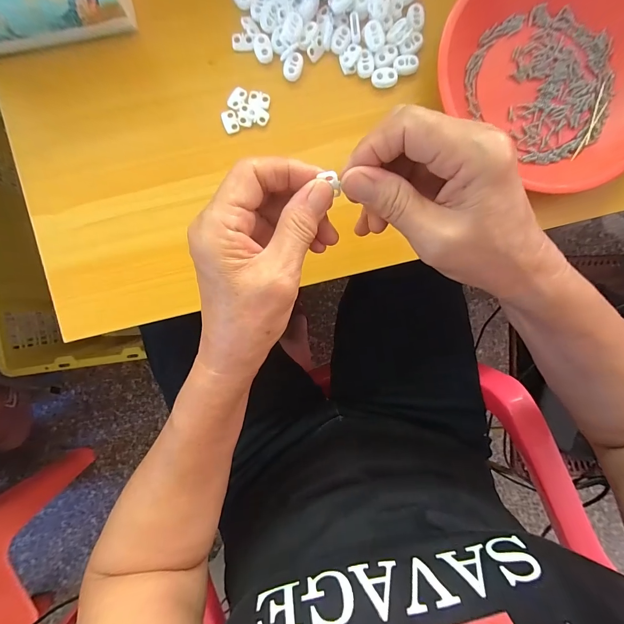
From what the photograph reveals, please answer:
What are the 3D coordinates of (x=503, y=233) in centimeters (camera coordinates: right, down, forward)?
(9.7, -4.0, 15.6)

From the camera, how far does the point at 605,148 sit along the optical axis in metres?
0.267

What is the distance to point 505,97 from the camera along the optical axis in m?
0.274

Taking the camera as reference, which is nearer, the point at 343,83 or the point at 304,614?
the point at 304,614

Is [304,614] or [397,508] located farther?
[397,508]

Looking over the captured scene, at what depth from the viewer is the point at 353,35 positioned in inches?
10.31

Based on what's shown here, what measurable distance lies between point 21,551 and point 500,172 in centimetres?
122.1

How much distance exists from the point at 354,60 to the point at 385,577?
390 millimetres

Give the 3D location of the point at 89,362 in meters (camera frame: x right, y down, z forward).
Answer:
(-0.411, 0.094, 0.566)

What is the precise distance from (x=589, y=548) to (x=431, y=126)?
1.441ft

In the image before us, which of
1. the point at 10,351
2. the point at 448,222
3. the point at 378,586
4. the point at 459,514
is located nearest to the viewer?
the point at 448,222

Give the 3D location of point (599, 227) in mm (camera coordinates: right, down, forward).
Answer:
(762, -224, 813)

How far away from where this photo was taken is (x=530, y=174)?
27.4 cm

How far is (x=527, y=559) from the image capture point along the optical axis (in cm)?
18.2

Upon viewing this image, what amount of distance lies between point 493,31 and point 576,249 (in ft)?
2.628

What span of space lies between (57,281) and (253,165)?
0.719 ft

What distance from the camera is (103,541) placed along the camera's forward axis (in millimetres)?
236

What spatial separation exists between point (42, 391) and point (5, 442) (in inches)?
4.66

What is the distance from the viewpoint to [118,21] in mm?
245

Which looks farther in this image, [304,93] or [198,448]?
[304,93]

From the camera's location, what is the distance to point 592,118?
27.6 centimetres

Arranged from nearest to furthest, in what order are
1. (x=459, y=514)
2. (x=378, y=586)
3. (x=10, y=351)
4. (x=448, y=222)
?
(x=448, y=222), (x=378, y=586), (x=459, y=514), (x=10, y=351)

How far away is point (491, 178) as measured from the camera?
146 millimetres
